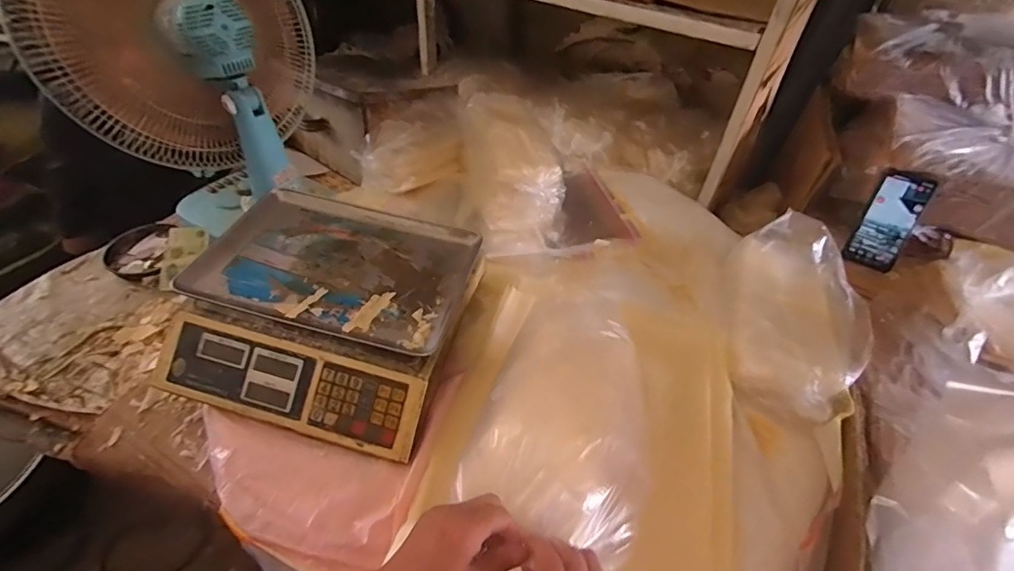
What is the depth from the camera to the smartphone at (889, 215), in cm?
78.4
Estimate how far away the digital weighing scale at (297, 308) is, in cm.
63.5
